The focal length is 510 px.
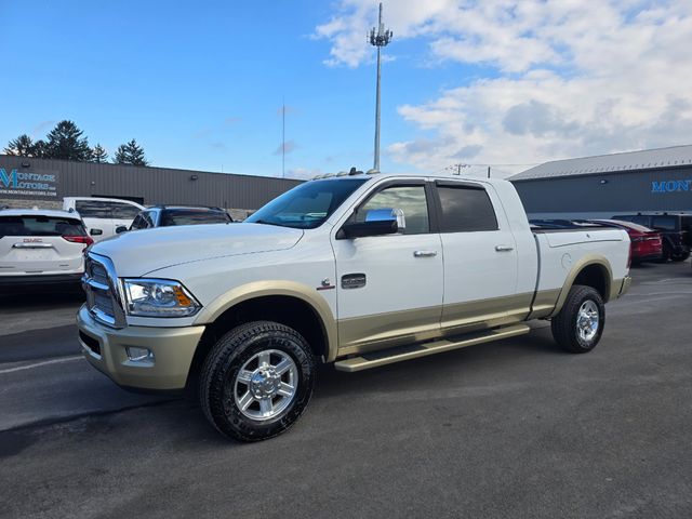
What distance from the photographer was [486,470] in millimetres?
3111

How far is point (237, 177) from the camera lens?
1404 inches

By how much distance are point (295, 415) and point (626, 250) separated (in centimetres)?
477

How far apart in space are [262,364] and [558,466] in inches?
79.1

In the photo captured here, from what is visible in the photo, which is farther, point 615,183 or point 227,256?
point 615,183

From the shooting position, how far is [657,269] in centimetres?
1567

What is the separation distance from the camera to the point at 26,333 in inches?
260

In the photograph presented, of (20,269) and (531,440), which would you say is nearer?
(531,440)

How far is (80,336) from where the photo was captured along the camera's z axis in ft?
12.6

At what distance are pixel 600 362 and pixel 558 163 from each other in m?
45.6

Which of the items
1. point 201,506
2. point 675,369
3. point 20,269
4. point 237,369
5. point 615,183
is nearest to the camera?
point 201,506

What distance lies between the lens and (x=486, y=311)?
4855 mm

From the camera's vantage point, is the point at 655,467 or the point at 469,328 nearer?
the point at 655,467

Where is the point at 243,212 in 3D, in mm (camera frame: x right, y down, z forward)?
(-7177, -3304, 35750)

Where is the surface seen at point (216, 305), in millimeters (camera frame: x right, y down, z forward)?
(-833, 296, 3281)

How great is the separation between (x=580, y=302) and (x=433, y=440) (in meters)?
3.00

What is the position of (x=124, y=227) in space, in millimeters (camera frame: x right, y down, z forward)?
(-5284, -762, 12164)

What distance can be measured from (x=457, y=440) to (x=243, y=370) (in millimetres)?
1554

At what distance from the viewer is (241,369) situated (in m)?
3.38

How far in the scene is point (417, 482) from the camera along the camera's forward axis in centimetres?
297

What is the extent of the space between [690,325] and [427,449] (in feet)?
19.5

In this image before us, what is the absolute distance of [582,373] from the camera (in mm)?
5059

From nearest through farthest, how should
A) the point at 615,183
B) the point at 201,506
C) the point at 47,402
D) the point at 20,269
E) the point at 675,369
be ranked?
1. the point at 201,506
2. the point at 47,402
3. the point at 675,369
4. the point at 20,269
5. the point at 615,183
